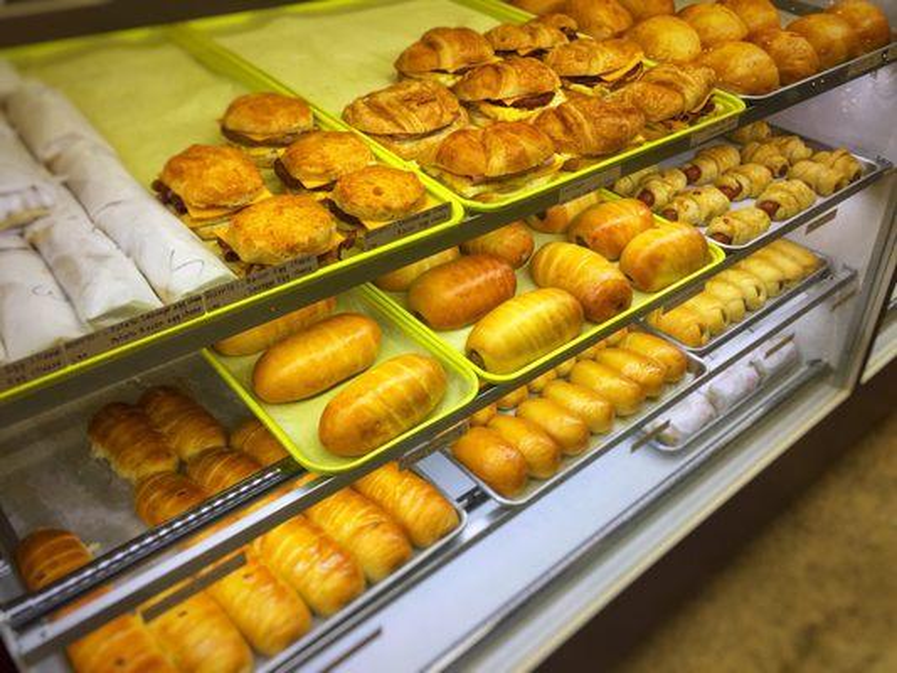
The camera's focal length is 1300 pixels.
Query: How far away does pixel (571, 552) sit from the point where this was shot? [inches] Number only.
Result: 60.3
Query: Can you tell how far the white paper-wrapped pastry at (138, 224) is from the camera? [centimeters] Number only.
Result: 110.4
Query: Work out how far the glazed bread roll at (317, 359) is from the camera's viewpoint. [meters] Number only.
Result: 1.230
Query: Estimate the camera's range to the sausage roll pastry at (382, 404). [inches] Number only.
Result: 47.0
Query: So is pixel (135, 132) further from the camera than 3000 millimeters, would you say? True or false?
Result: False.
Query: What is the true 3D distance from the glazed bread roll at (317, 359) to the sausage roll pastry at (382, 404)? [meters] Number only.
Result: 0.084
